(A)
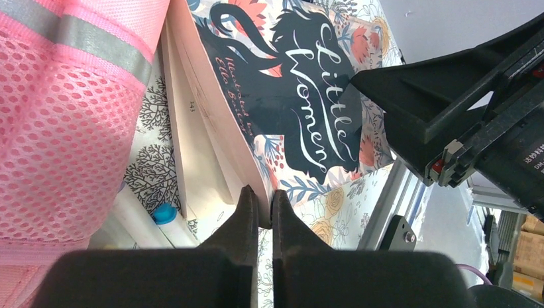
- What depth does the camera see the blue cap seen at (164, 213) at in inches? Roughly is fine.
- 6 inches
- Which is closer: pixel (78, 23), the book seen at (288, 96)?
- Pixel (78, 23)
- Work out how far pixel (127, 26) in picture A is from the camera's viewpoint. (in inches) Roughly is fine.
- 4 inches
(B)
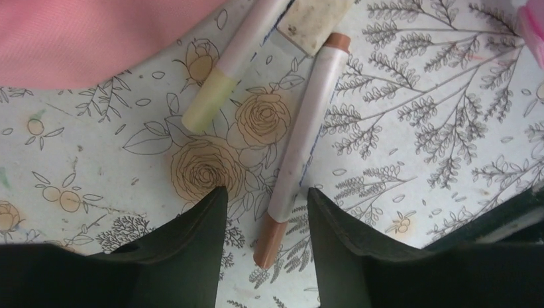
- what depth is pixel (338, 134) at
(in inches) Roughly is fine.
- 6 inches
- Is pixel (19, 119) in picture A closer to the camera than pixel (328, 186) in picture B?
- Yes
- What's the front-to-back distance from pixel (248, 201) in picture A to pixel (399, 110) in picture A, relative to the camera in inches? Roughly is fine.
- 3 inches
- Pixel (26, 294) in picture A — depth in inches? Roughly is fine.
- 4 inches
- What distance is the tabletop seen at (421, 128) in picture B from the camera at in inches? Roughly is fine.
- 6 inches
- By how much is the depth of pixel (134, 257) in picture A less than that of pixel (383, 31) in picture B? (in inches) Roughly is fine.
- 4 inches
